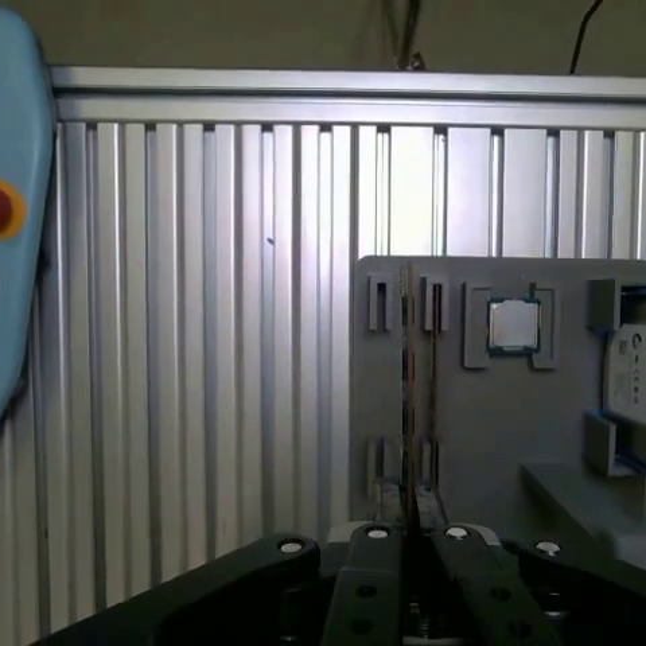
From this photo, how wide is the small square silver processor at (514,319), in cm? Somewhere near 3.3 centimeters.
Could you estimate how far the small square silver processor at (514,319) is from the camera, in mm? The depth is 351 millimeters.
